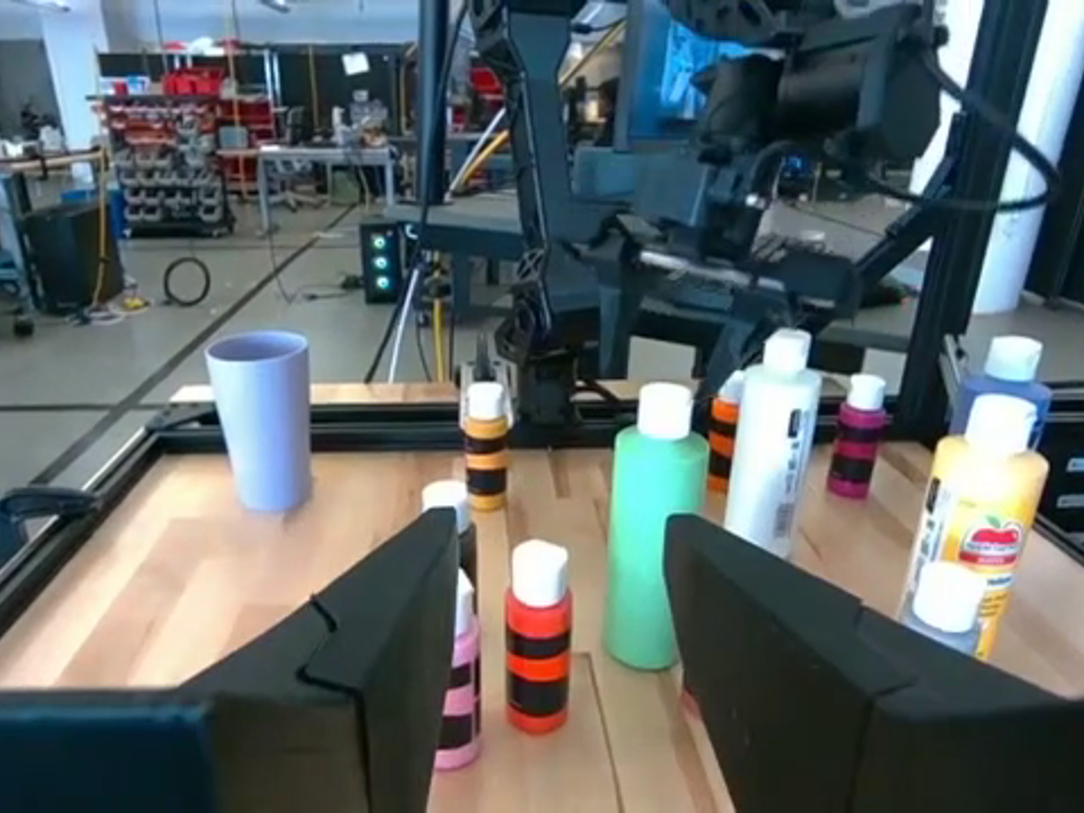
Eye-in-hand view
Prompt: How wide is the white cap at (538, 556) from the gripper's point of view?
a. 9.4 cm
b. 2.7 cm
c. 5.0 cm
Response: b

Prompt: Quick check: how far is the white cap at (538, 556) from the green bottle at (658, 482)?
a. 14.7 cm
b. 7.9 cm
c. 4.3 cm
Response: b

